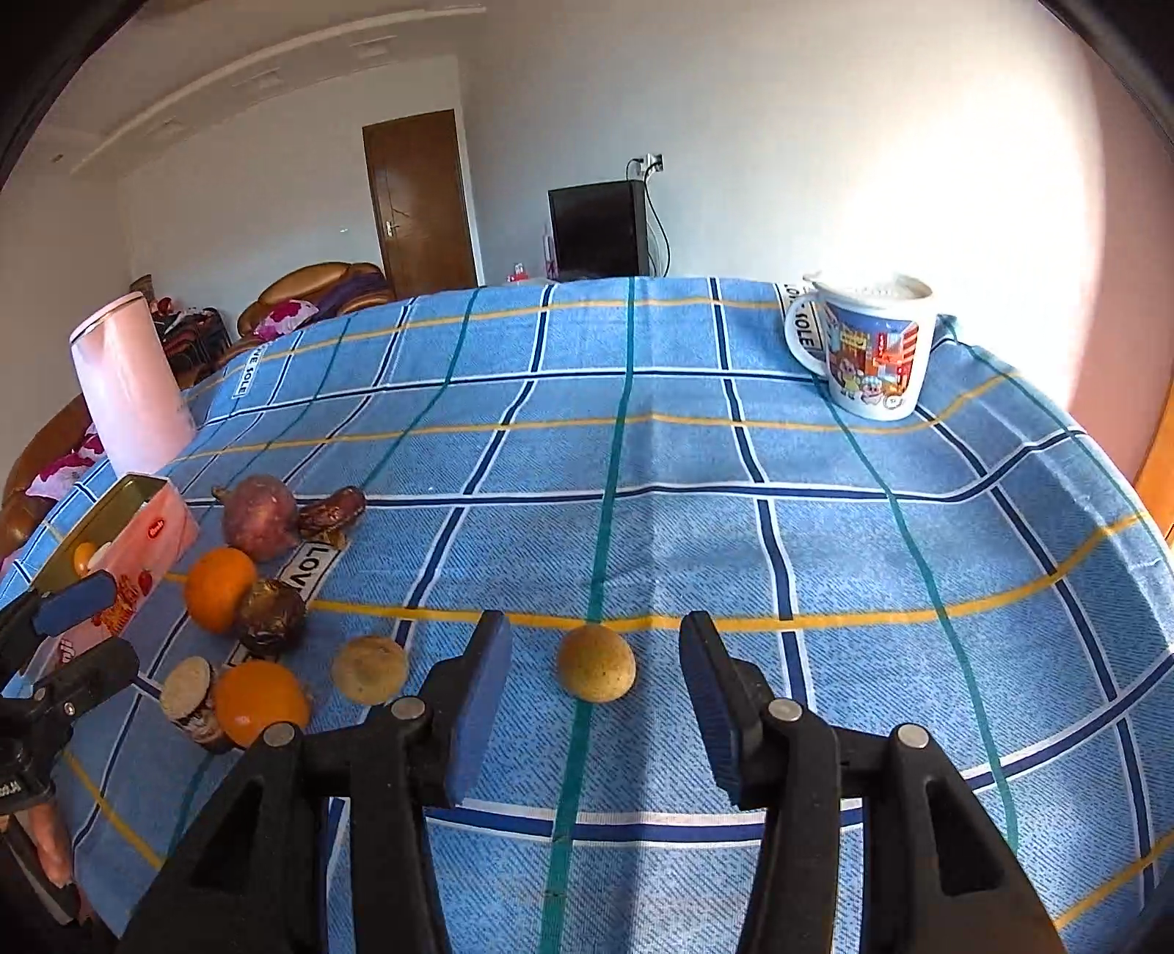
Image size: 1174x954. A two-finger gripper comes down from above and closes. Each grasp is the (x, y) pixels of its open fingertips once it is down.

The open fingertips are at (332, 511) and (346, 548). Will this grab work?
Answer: Yes

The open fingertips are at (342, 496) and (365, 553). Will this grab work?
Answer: Yes

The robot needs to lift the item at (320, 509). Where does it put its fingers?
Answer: [[316, 559], [376, 497]]

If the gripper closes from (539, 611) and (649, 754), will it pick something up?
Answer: Yes

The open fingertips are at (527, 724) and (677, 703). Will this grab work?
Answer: No

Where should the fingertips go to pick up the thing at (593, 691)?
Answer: [[525, 680], [666, 661]]

